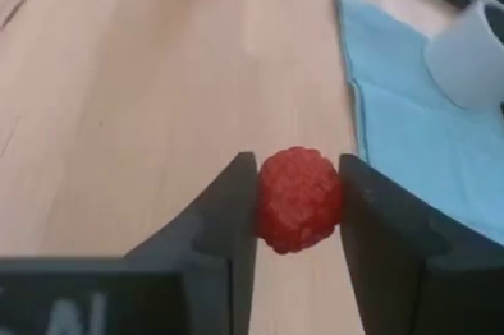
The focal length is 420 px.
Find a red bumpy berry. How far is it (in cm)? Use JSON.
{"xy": [299, 180], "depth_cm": 10.2}
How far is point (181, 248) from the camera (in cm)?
6.1
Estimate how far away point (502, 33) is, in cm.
41.0
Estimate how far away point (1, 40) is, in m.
0.220
